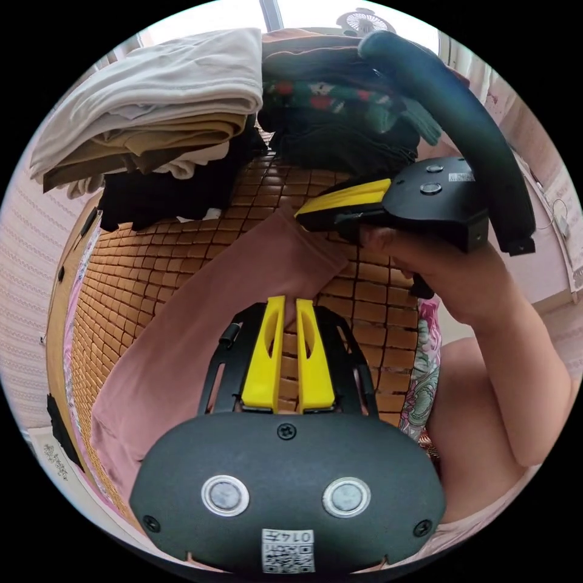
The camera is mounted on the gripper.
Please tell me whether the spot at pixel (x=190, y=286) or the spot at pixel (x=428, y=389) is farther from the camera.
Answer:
the spot at pixel (x=190, y=286)
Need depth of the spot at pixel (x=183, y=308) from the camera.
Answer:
9.3 inches
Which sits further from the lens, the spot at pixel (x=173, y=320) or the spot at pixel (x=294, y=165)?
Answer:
the spot at pixel (x=294, y=165)
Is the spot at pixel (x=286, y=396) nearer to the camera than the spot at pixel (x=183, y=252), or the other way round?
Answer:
the spot at pixel (x=286, y=396)
